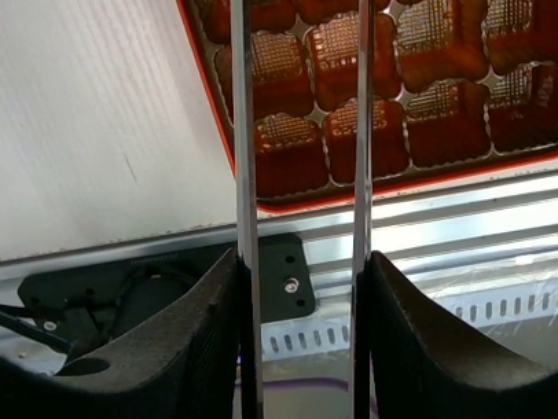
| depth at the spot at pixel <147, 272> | 37 cm |
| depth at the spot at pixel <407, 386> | 8 cm |
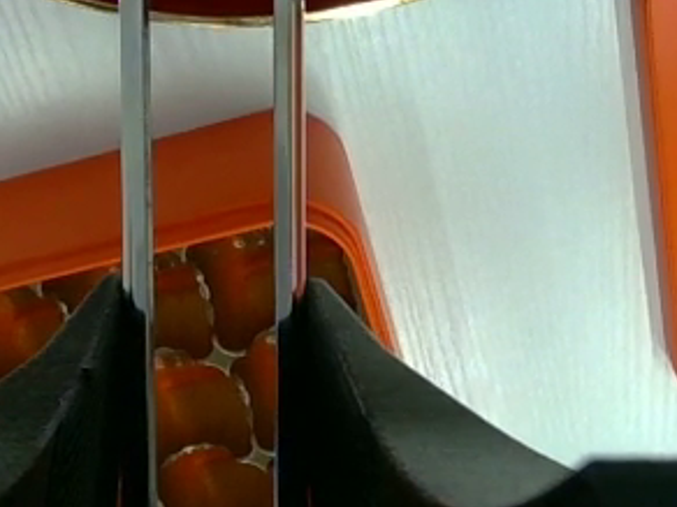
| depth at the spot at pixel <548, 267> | 32 cm |
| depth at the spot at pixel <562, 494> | 4 cm |
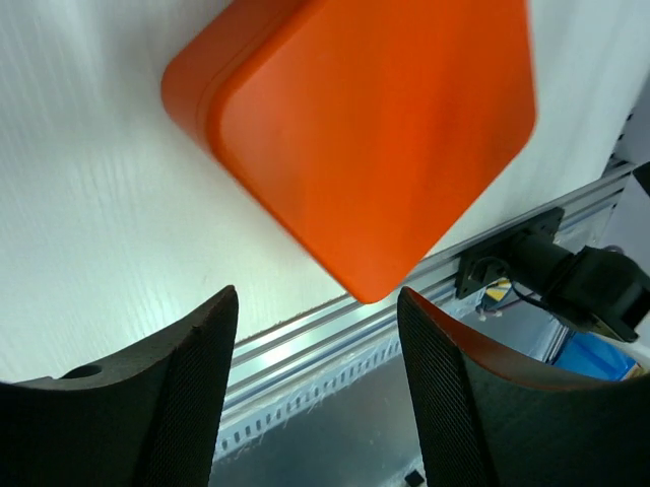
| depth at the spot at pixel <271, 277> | 29 cm |
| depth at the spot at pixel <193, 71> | 17 cm |
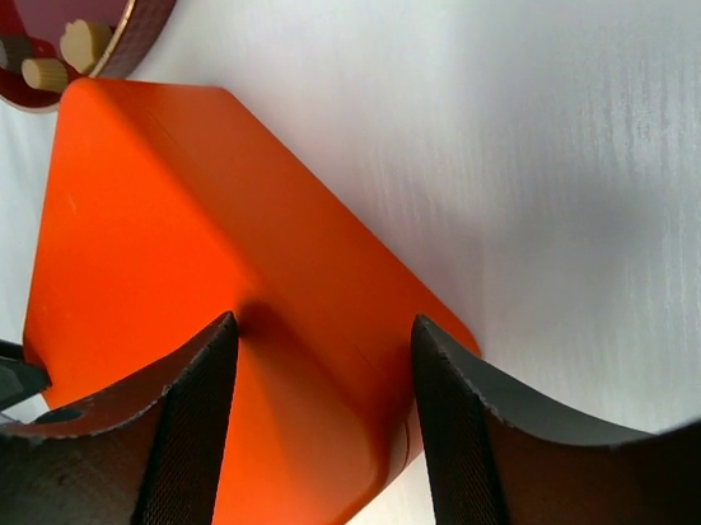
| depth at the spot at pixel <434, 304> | 18 cm |
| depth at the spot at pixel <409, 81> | 17 cm |
